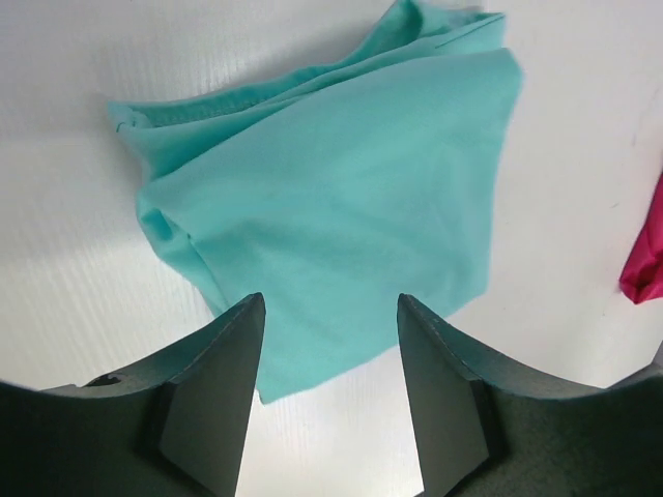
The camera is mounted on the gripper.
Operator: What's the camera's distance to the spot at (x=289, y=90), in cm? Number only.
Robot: 20.7
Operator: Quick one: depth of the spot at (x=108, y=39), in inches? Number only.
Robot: 6.8
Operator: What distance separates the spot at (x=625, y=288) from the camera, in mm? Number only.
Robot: 473
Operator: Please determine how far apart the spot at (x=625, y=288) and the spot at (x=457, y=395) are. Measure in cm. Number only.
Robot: 52.4
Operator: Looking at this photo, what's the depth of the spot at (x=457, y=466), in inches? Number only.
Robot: 3.0
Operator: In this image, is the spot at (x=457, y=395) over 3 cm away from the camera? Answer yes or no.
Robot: yes
